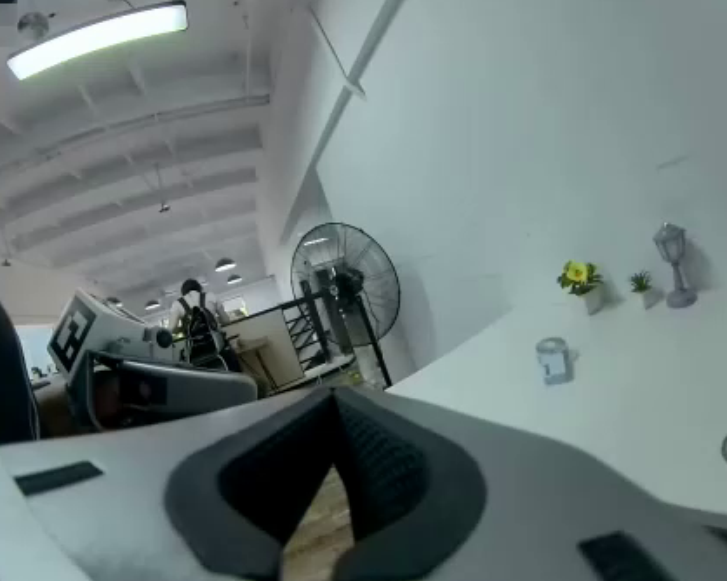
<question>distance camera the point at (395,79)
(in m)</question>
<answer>The point at (395,79) sits about 0.958 m away.</answer>
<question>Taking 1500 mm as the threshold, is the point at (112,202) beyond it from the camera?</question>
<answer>Yes.</answer>
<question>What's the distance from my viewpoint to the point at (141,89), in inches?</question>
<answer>It's 60.8 in away.</answer>
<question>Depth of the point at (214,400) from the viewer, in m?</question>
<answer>About 0.156 m from the camera.</answer>
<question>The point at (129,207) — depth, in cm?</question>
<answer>About 311.8 cm from the camera.</answer>
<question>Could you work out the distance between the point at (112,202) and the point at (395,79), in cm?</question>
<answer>Roughly 453.8 cm in a straight line.</answer>
